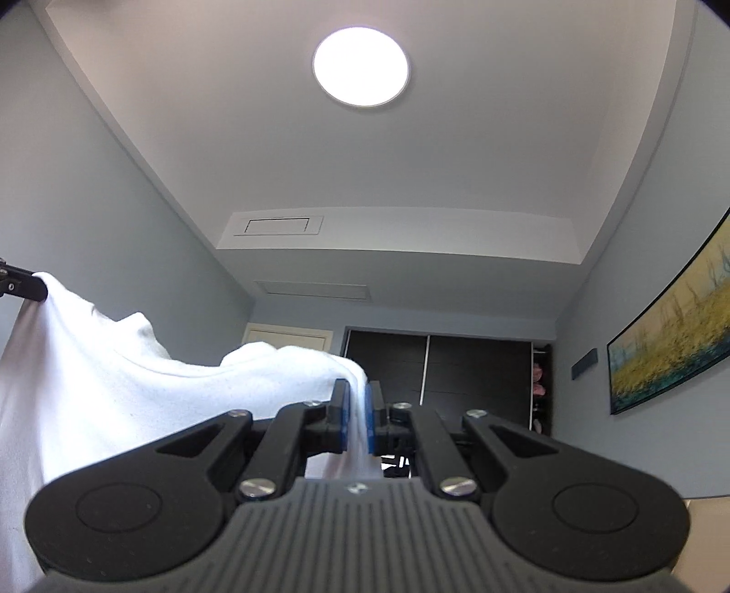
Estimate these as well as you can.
**Question:** Please determine how far apart the point at (341, 320) and the white garment near (114, 379) are. Use centimetres.
**Answer:** 286 centimetres

**Question:** Determine whether the white garment near (114, 379) or the point at (582, 75) is closer to the camera.
**Answer:** The white garment near (114, 379)

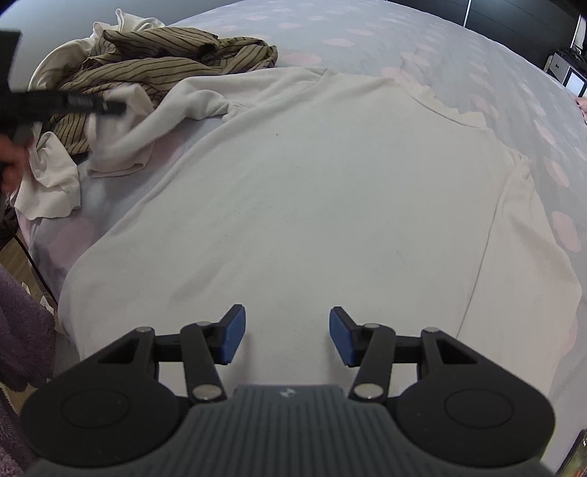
**Question:** Please determine how far apart the cream long-sleeve shirt near (330, 190) and the brown striped garment near (164, 54) are. Use centimetres.
**Answer:** 33 centimetres

**Question:** Determine whether the grey spotted bedspread near (458, 65) or the cream long-sleeve shirt near (330, 190) is closer to the camera.
**Answer:** The cream long-sleeve shirt

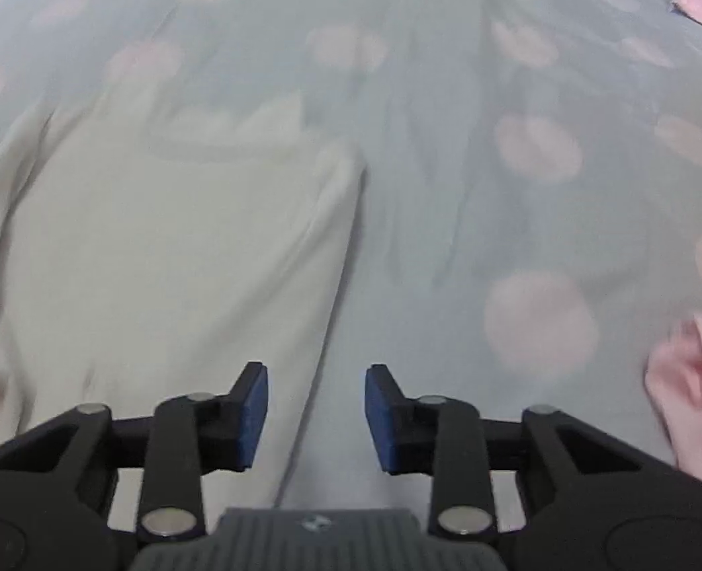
**Question:** Please determine how far apart the point at (162, 284) and the point at (563, 311) are. Use centimetres.
**Answer:** 23 centimetres

